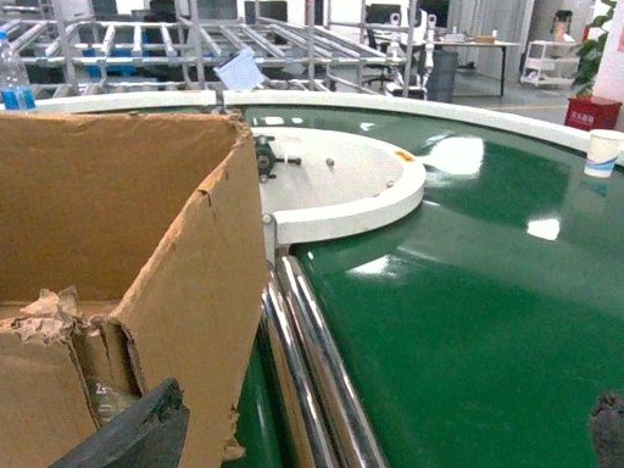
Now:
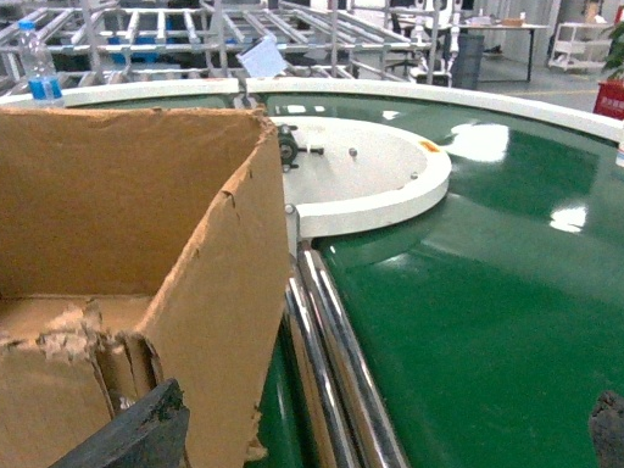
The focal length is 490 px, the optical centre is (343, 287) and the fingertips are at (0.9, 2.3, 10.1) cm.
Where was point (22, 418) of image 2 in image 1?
out of view
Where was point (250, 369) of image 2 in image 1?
[228, 368]
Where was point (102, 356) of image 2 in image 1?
[78, 340]
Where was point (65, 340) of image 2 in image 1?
[40, 323]
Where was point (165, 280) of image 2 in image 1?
[141, 271]
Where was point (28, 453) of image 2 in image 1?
[1, 441]
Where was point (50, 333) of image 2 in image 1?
[26, 317]
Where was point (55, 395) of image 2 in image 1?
[30, 379]
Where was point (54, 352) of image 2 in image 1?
[29, 335]
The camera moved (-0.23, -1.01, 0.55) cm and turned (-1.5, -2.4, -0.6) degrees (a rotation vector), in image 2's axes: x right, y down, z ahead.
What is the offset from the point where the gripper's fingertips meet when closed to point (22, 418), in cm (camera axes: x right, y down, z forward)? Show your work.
In image 1: out of view, so can't triangulate
Depth ≈ 15.9 cm
Right of the camera = (x − centre x) × depth / focal length = (22 − 343) × 15.9 / 490 = -10.4 cm
Down from the camera = (y − centre y) × depth / focal length = (418 − 287) × 15.9 / 490 = 4.3 cm
Offset = (right, down, depth) − fingertips = (-10.4, 4.3, 15.9) − (0.9, 2.3, 10.1) = (-11.3, 2.0, 5.8) cm
Would closing now pinch that exact spot? no
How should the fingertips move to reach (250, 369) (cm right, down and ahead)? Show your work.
In image 1: (228, 368)
Lens distortion: small
With the camera's turn undone = (228, 368) rotated by (1.5, 2.4, 0.6) degrees = (249, 353)
Shift in y = 353 − 369 = -16 px
Pixels from centre = 353 − 287 = 66 px
Depth = (focal length × move down − pixels from centre × move ahead) / shift = (490 × (-1.01) − 66 × 0.55) / (-16) = (-494.9 − 36.3) / (-16) = -531.2 / (-16) = 33.2 cm
Right of the camera = (x − centre x) × depth / focal length = (250 − 343) × 33.2 / 490 = -6.3 cm
Down from the camera = (y − centre y) × depth / focal length = (369 − 287) × 33.2 / 490 = 5.6 cm
Offset = (right, down, depth) − fingertips = (-6.3, 5.6, 33.2) − (0.9, 2.3, 10.1) = (-7.2, 3.3, 23.1) cm
Would closing now pinch that exact spot? no
